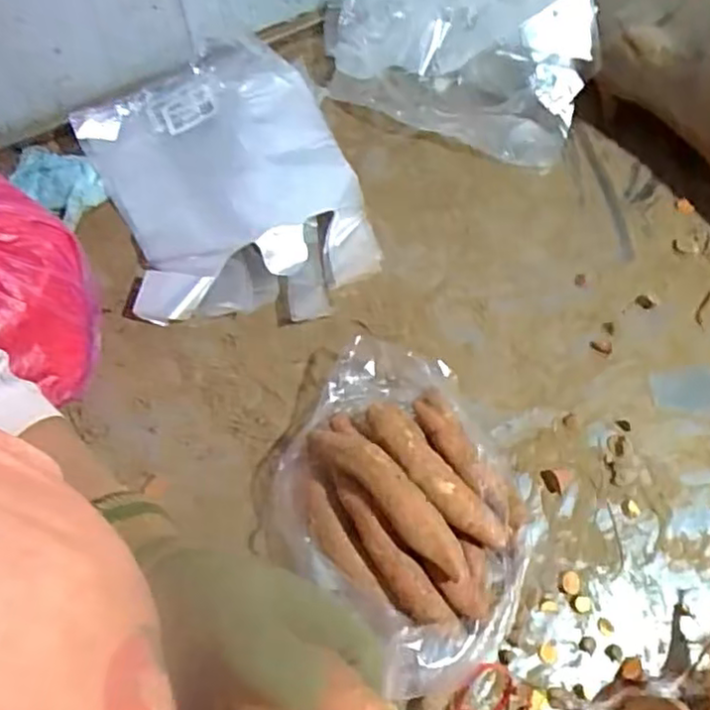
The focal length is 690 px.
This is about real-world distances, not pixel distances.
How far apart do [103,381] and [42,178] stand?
0.23 meters

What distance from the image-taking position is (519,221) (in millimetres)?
750

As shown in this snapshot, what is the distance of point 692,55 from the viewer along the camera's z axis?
0.69 meters

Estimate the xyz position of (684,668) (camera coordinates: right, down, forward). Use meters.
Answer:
(0.255, 0.243, 0.534)

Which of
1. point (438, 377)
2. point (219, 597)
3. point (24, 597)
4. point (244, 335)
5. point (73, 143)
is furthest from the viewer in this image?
point (73, 143)

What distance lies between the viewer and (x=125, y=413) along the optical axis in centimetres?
63.0

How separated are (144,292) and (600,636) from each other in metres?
0.51

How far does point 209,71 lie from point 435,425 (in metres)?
0.47

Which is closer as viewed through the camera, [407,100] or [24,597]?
[24,597]

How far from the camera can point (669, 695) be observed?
1.683 feet

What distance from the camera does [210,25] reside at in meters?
0.79

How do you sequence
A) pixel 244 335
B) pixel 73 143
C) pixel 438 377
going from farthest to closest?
pixel 73 143 > pixel 244 335 > pixel 438 377

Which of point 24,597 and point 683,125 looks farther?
point 683,125

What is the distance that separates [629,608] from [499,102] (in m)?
0.56

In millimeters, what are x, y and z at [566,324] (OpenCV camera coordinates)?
(212, -30, 693)

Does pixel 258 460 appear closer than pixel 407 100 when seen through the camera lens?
Yes

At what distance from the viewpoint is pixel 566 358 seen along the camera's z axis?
2.219ft

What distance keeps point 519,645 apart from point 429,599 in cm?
10.0

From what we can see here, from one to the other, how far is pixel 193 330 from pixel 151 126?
0.25m

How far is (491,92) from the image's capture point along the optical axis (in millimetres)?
797

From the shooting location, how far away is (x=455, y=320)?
0.70 metres

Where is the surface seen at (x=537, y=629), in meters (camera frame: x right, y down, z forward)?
(0.147, 0.220, 0.554)

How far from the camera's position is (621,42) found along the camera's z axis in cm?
71.0
